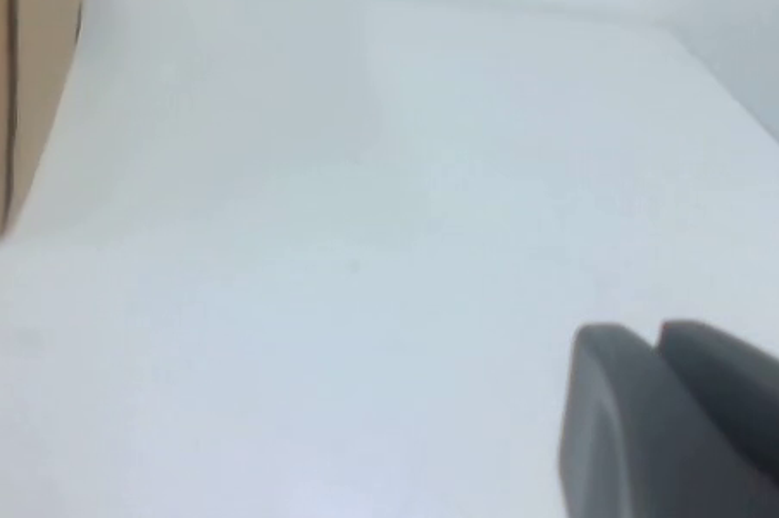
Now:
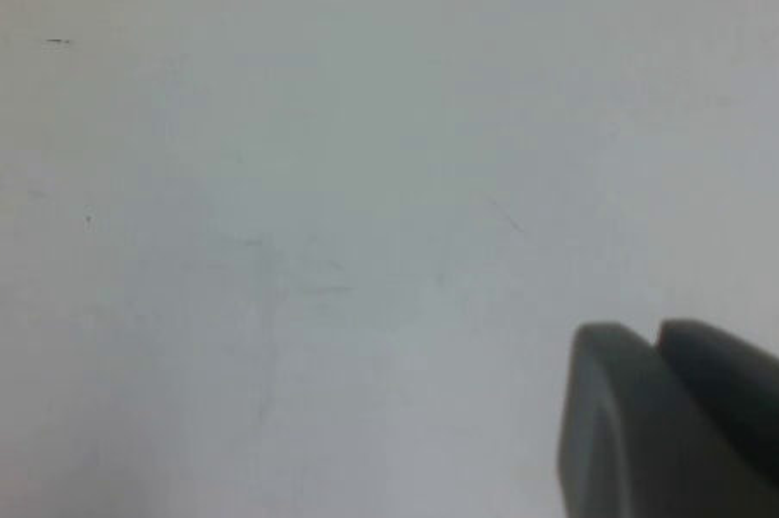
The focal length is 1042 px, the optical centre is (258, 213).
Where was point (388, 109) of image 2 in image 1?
[336, 394]
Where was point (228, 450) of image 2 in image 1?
out of view
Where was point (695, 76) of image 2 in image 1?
hidden
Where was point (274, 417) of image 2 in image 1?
out of view
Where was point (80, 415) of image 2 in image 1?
out of view
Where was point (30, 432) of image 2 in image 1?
out of view
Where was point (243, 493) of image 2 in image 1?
out of view
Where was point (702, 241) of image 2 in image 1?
out of view
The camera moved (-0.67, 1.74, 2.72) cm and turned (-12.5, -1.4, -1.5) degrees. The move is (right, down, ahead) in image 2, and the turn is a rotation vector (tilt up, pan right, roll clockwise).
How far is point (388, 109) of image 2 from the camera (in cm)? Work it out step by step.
Same point in image 1: (336, 394)
Lens distortion: small
With the camera's turn undone = (336, 394) rotated by (12.5, 1.4, 1.5) degrees = (359, 167)
Parallax in y = 167 - 109 = 58 px
Pixels from centre = 167 - 213 = -46 px
Depth = (focal length × move down - pixels from centre × move ahead) / parallax = (1042 × 1.74 - (-46) × 2.72) / 58 = (1813.08 - (-125.12)) / 58 = 1938.2 / 58 = 33.4 cm
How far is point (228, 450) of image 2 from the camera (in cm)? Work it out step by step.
Same point in image 1: out of view, so can't triangulate
Estimated depth ≈ 23.9 cm
